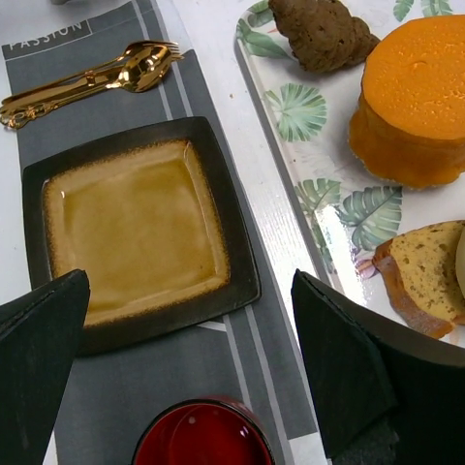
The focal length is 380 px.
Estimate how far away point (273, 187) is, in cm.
36.5
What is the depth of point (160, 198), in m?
0.368
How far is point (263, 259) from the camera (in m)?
0.340
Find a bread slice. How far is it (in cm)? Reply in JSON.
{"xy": [415, 262], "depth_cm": 30.1}
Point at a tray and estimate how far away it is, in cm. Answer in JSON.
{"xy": [173, 307], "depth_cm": 32.2}
